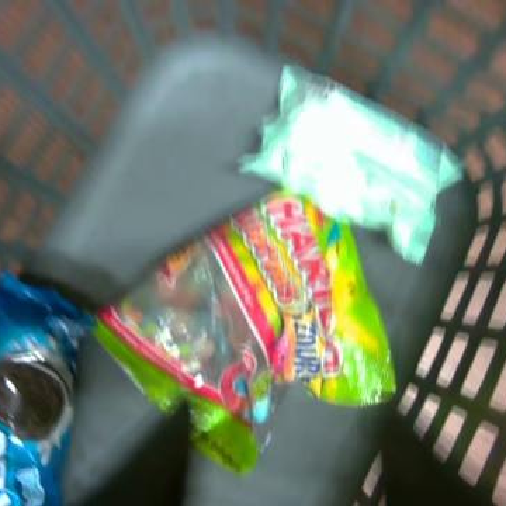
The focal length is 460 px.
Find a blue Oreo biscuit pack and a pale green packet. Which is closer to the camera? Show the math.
Blue Oreo biscuit pack: at (26, 408), depth ≈ 22.9 cm
Pale green packet: at (356, 155), depth ≈ 26.2 cm
Compare the depths: 22.9 < 26.2
Closer to the camera: blue Oreo biscuit pack
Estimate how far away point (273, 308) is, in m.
0.238
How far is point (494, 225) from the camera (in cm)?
26.5
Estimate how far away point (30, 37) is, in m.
0.186
